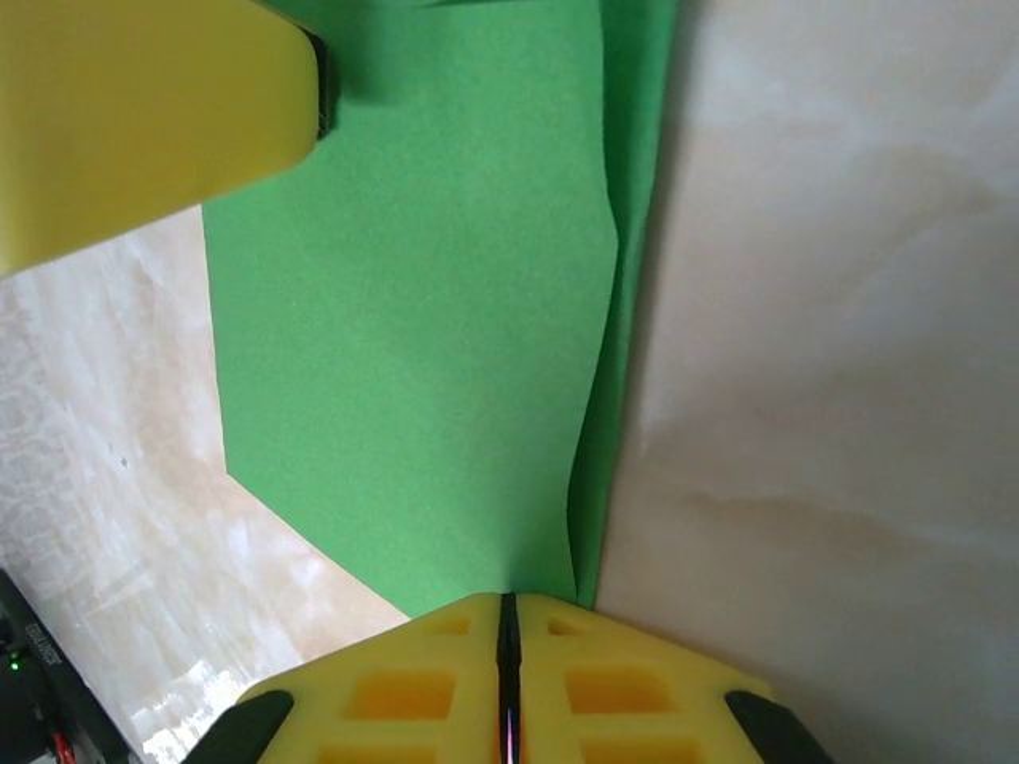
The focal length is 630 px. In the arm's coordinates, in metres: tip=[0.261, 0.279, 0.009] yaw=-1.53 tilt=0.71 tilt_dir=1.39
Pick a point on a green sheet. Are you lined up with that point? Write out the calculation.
Green sheet: pixel (419, 287)
Where the gripper would land, going straight down: (520, 619)
Gap right in the picture ≈ -0.017 m
Gap up in the picture ≈ 0.049 m
Picture right, in the arm's axes = (cos(yaw), sin(yaw)) = (cos(-1.53), sin(-1.53)) = (0.041, -0.999)
Picture up, in the arm's axes = (-sin(yaw), cos(yaw)) = (0.999, 0.041)
Move = gap right × picture right + gap up × picture up = -0.017 × (0.041, -0.999) + 0.049 × (0.999, 0.041) = (0.048, 0.019) m
New position = tip + move = (0.261, 0.279) + (0.048, 0.019) = (0.309, 0.298) m
Distance to move = √(0.048² + 0.019²) = 0.052 m
Lined up (within 0.02 m)? 0.052 ≥ 0.02, so no
